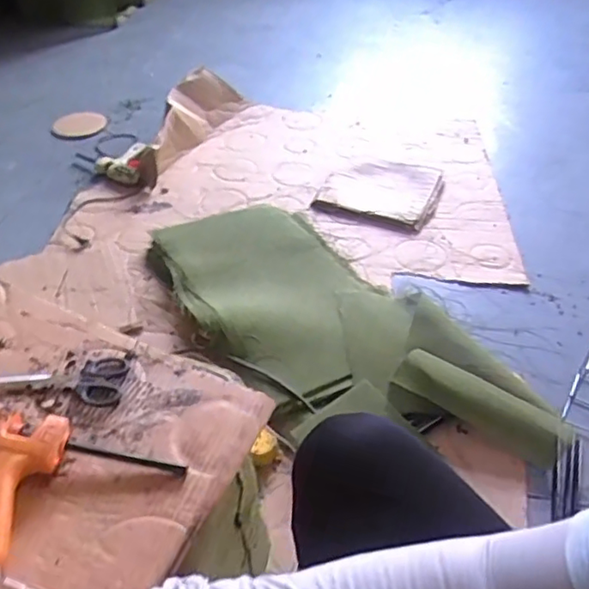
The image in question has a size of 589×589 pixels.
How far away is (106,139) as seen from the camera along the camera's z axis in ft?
5.730

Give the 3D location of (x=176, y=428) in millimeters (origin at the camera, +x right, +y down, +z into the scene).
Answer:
(-123, 139, 634)

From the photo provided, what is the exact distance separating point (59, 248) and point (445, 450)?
3.078 ft

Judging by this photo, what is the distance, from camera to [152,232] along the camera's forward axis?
4.569ft

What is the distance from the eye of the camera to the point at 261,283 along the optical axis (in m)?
1.217

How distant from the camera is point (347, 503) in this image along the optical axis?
0.534 m

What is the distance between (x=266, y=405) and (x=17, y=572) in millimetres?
274

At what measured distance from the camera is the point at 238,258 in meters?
1.258

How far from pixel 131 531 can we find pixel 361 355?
626 mm

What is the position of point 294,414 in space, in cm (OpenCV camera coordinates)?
(-0.1, 20.2, 102.8)

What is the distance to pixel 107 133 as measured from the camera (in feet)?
5.801

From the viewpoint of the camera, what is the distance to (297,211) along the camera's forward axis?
4.910 feet

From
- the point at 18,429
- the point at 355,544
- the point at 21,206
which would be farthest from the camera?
the point at 21,206

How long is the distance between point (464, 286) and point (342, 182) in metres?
0.466

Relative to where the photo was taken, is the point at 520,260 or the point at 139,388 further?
the point at 520,260

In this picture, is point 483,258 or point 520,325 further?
point 483,258

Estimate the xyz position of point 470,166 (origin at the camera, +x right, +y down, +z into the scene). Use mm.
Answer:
(483, -349, 1665)

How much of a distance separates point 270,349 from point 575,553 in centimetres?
81.1

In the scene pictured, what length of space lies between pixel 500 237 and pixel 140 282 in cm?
83.4

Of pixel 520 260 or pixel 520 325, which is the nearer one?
pixel 520 325

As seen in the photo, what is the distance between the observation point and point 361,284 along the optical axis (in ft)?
4.200

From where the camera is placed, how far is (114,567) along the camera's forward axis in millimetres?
529

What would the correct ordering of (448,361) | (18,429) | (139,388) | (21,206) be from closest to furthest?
(18,429) < (139,388) < (448,361) < (21,206)
